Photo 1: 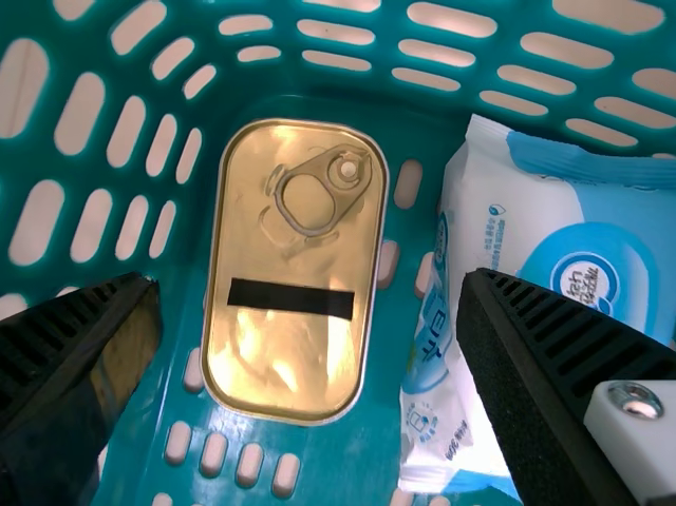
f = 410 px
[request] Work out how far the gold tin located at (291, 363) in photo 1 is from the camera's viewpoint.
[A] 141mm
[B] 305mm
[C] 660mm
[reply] A
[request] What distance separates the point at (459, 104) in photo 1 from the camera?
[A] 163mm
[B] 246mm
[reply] A
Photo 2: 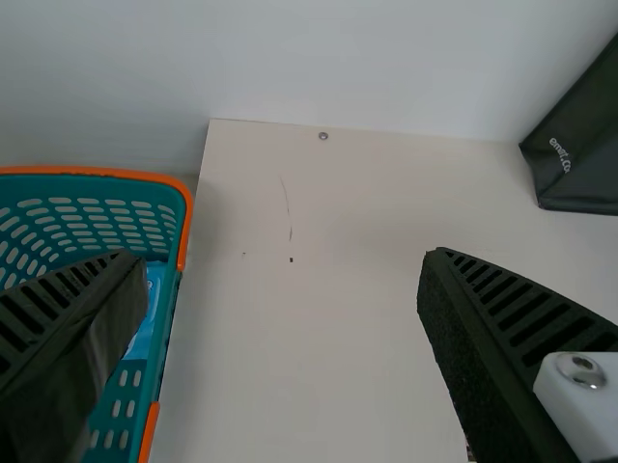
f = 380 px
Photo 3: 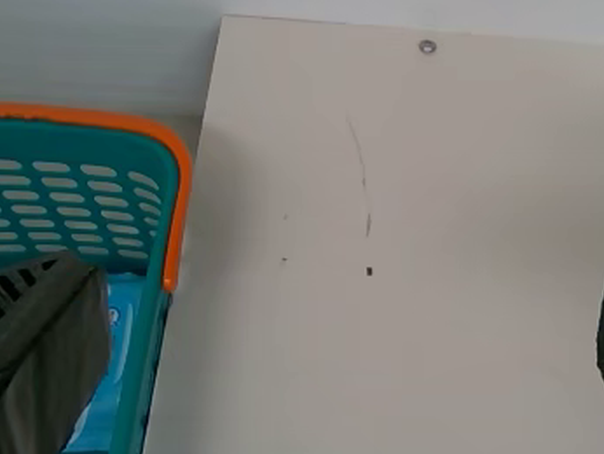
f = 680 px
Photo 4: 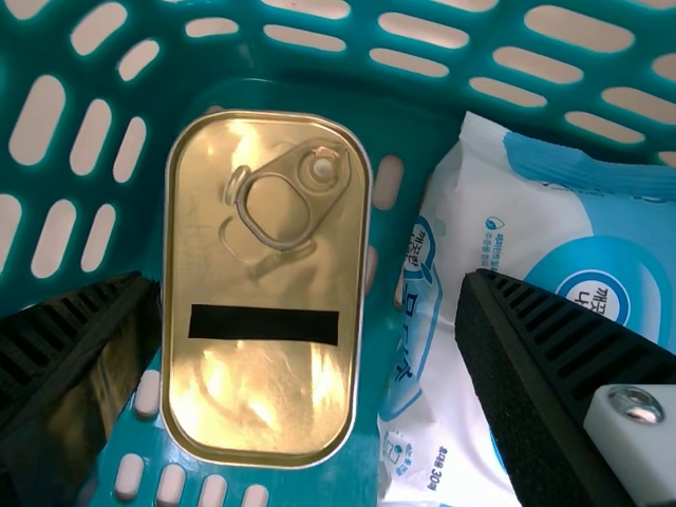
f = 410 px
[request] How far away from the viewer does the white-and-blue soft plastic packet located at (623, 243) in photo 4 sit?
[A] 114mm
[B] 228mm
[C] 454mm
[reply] A
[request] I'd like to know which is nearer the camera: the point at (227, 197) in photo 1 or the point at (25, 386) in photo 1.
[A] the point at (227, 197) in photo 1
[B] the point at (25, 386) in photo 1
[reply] B
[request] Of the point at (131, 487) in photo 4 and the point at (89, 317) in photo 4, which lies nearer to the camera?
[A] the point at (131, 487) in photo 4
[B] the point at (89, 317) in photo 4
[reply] B
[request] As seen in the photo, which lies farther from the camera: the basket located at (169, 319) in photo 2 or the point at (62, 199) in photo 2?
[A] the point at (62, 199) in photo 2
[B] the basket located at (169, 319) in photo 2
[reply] A
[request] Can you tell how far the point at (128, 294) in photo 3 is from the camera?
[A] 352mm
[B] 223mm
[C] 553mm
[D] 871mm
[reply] C
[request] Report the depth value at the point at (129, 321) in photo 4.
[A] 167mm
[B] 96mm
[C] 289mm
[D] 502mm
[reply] B
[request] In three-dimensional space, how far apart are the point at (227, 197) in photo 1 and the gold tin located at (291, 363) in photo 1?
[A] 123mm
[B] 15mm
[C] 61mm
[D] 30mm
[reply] C
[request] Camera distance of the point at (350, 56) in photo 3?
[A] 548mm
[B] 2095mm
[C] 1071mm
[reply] A
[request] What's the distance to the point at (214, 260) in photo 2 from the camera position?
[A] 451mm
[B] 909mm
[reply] A
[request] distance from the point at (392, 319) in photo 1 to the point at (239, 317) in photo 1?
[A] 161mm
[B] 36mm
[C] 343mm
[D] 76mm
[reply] D
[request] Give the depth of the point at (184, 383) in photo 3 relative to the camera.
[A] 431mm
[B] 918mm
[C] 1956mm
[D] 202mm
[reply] A
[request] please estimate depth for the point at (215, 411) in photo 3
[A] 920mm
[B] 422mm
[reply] B
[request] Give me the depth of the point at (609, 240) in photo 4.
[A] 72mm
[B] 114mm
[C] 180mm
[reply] B
